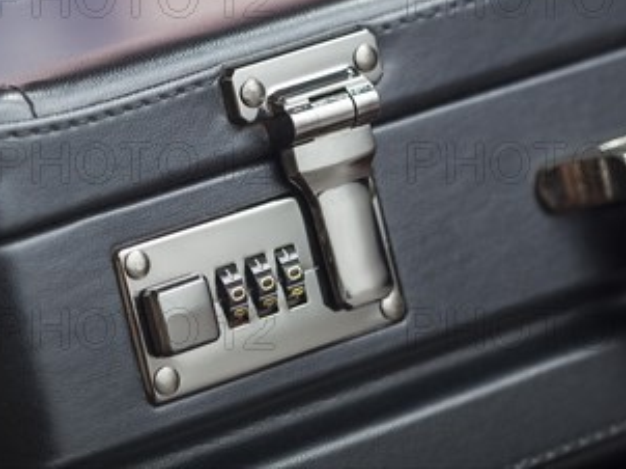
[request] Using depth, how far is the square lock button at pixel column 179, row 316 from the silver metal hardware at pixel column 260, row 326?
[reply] About 1.9 cm.
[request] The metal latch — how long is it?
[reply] Roughly 5.8 cm.
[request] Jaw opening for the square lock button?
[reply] Around 1.7 cm, I'd say.
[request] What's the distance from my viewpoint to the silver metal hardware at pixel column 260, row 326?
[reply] Maybe 63.5 cm.
